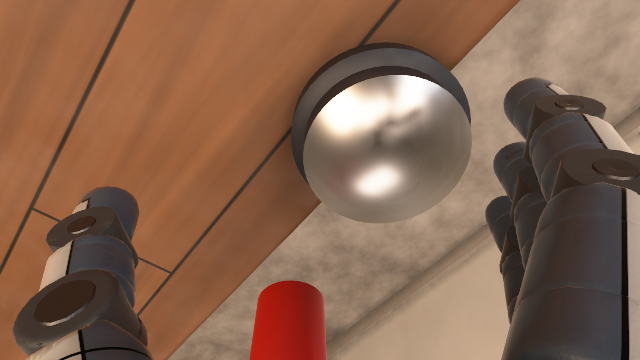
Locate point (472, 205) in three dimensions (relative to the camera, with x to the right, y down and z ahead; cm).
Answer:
(54.5, 9.1, 131.9)

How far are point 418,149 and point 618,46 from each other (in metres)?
1.22

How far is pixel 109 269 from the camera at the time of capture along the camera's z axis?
0.321 feet

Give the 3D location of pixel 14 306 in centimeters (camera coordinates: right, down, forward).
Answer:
(-24.1, 10.0, 29.1)

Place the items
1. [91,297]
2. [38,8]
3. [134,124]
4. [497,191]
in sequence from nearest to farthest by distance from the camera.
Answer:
[91,297], [38,8], [134,124], [497,191]

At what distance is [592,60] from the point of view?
1.05 m

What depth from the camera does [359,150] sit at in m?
0.17

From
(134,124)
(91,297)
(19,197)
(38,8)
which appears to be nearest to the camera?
(91,297)

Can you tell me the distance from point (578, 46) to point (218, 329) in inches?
66.77

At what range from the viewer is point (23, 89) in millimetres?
198

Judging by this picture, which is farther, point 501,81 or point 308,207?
point 501,81

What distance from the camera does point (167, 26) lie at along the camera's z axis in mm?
183

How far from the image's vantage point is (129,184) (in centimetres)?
23.3

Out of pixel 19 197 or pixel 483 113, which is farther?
pixel 483 113

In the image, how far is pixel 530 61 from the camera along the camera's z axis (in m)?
1.05

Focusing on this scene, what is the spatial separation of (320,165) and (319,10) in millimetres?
76

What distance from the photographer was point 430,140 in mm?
173

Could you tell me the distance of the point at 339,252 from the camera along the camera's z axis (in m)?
1.43

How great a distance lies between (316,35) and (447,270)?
4.528ft

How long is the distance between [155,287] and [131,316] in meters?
0.21

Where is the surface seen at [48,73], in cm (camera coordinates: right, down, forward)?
(-14.3, -5.6, 19.4)

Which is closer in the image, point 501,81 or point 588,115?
point 588,115

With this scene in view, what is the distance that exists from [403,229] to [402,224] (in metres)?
0.03
